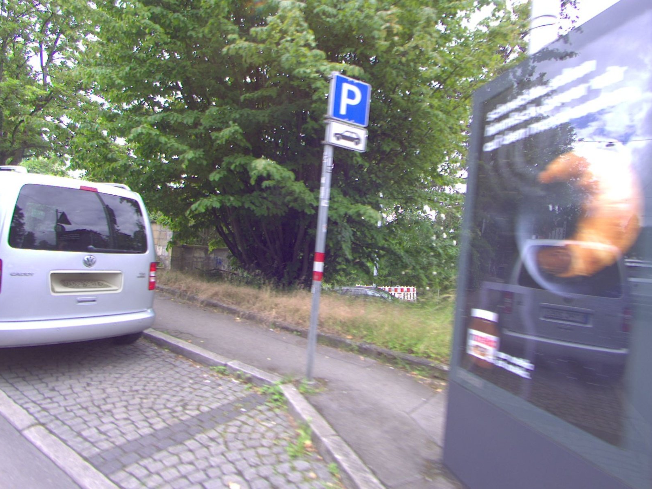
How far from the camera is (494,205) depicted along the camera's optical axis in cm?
250

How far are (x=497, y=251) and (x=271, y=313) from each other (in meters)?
4.29

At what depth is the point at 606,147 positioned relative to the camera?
5.82ft

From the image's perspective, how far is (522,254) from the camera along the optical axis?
7.34ft

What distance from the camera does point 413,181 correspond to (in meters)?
10.5

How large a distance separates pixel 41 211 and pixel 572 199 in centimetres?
412

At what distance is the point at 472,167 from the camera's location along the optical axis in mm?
2739

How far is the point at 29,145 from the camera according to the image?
17.7 metres

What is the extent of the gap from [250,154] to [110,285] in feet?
14.6

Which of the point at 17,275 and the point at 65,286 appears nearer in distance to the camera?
the point at 17,275

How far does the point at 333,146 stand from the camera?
394 centimetres

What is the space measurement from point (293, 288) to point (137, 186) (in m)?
4.40

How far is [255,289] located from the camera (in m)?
7.55

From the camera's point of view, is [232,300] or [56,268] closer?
[56,268]

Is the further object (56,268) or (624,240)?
(56,268)

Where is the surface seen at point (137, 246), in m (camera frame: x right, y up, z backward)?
(-2.02, -0.02, -4.33)

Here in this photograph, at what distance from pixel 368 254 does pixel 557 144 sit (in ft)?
25.5

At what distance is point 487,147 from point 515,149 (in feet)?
0.71

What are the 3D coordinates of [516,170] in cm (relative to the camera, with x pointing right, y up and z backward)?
(109, 41, -232)

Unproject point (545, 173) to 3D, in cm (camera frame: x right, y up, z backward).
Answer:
(114, 35, -209)

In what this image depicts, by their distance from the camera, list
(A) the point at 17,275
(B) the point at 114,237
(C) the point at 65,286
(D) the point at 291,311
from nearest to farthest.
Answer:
1. (A) the point at 17,275
2. (C) the point at 65,286
3. (B) the point at 114,237
4. (D) the point at 291,311

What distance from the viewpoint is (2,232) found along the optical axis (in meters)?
3.48

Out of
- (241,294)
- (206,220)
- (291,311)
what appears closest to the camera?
(291,311)
